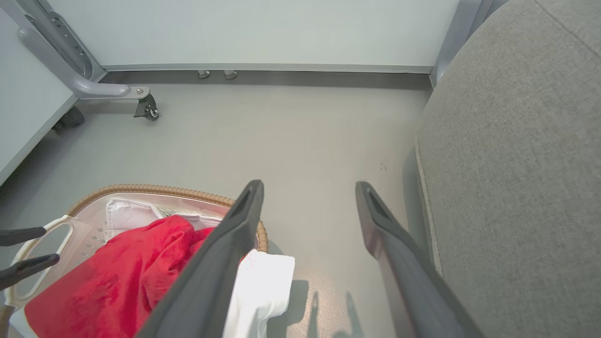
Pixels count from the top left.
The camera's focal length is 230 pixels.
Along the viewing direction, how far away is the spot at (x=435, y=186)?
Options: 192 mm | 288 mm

288 mm

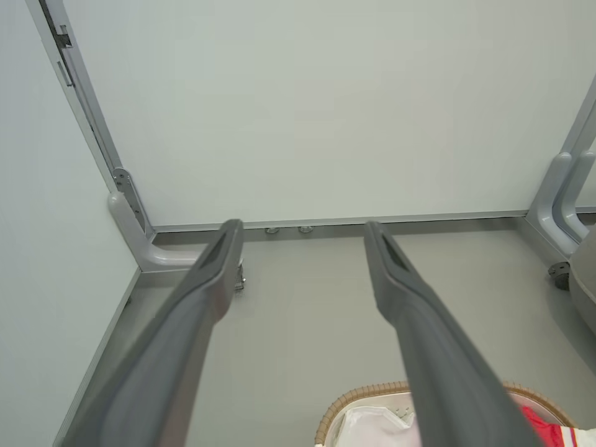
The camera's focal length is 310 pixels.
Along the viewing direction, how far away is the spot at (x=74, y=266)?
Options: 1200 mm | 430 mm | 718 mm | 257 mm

430 mm

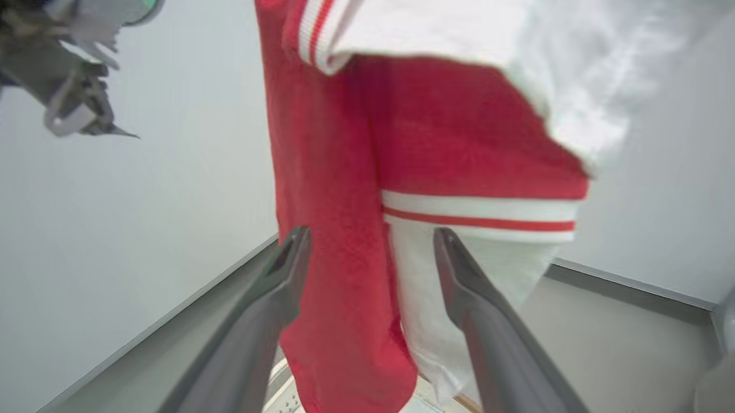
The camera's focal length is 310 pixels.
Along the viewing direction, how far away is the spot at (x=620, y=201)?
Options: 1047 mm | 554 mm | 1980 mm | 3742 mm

554 mm

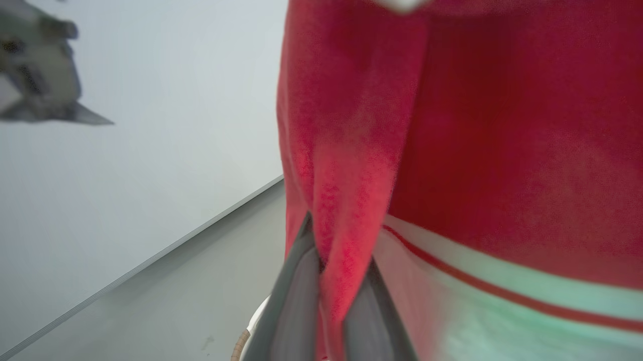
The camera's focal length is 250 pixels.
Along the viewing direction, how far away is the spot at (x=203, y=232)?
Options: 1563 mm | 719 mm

719 mm

